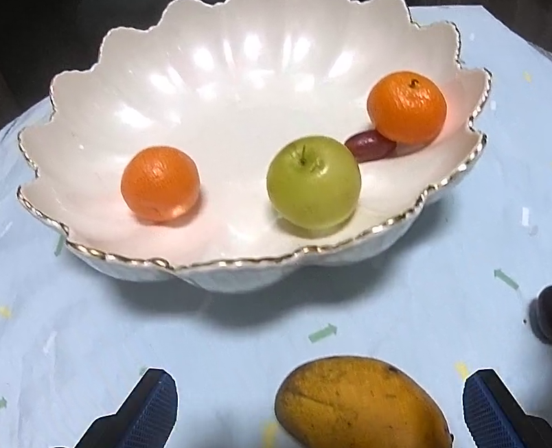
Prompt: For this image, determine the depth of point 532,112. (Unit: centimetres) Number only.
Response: 27.8

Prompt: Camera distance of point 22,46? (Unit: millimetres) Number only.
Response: 463

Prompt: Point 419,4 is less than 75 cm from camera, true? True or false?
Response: true

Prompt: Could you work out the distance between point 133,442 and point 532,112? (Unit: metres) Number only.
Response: 0.331

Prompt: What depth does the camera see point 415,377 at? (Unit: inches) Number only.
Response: 7.0

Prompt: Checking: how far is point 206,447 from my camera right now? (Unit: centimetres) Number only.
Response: 17.0

